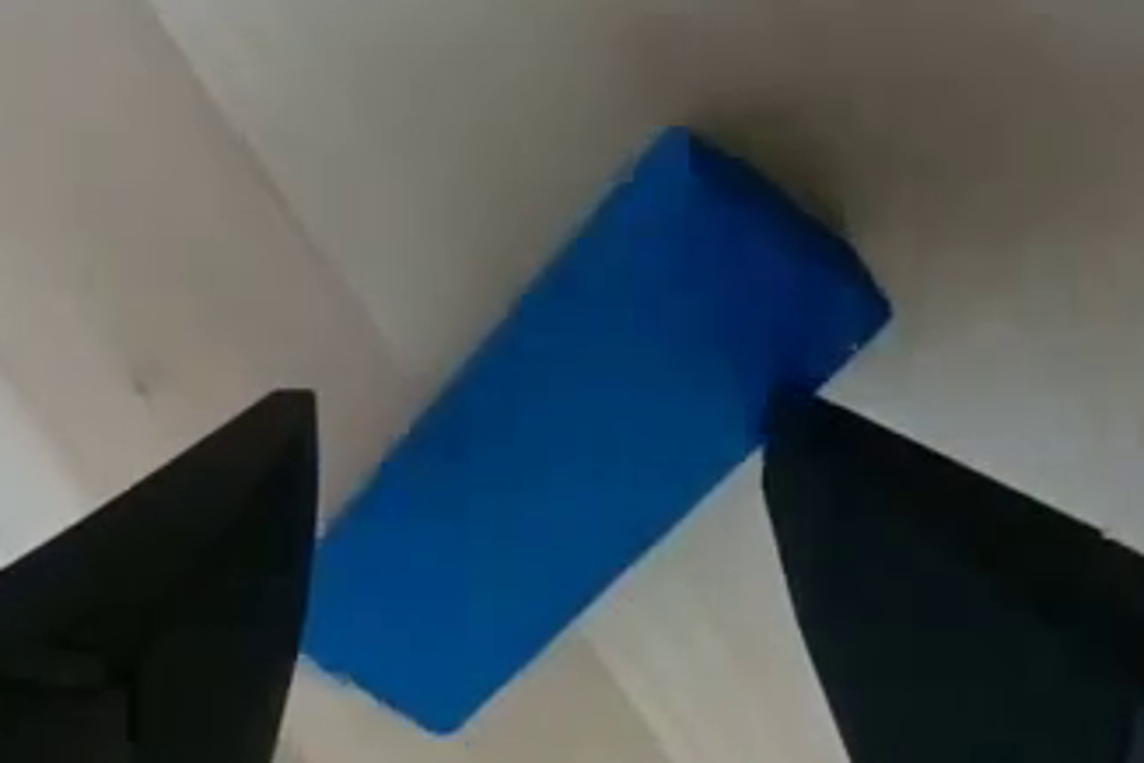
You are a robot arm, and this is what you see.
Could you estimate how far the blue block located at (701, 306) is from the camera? Somewhere near 4.3 inches.
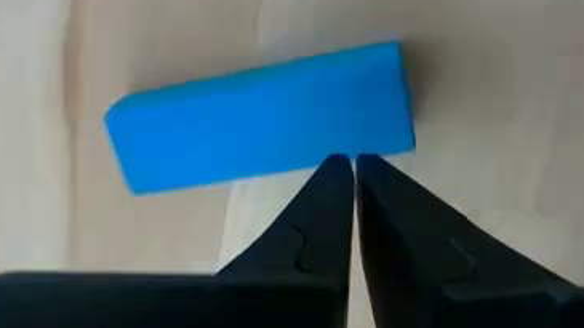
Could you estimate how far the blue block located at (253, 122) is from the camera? Somewhere near 4.8 inches.
